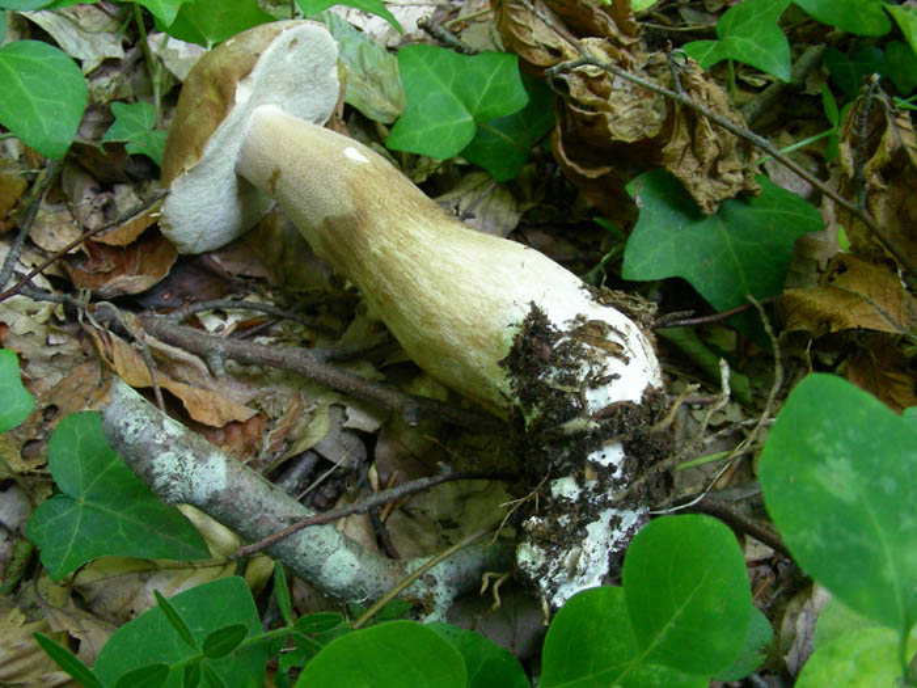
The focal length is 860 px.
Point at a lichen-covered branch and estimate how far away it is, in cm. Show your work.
Location: (271, 509)
Endpoints: (102, 426), (452, 595)
Apparent size = sqrt((452 - 102)^2 + (595 - 426)^2) = 389 px
True size ≈ 9.3 cm
Depth = focal length * true size / apparent size = 860 * 9.3 / 389 = 20.6 cm
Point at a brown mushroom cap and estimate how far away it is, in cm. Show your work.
Location: (225, 117)
Endpoints: (170, 237), (301, 20)
Apparent size = sqrt((301 - 170)^2 + (237 - 20)^2) = 253 px
True size ≈ 7.5 cm
Depth = focal length * true size / apparent size = 860 * 7.5 / 253 = 25.5 cm
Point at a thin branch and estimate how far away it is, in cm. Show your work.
Location: (363, 507)
Endpoints: (229, 557), (507, 476)
Apparent size = sqrt((507 - 229)^2 + (557 - 476)^2) = 290 px
True size ≈ 7.5 cm
Depth = focal length * true size / apparent size = 860 * 7.5 / 290 = 22.2 cm
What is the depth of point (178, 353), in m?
0.264
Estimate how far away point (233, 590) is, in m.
0.189
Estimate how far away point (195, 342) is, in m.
0.265
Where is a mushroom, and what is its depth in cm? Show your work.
Location: (425, 285)
Endpoints: (197, 64), (645, 509)
Apparent size = sqrt((645 - 197)^2 + (509 - 64)^2) = 631 px
True size ≈ 16.9 cm
Depth = focal length * true size / apparent size = 860 * 16.9 / 631 = 23.0 cm
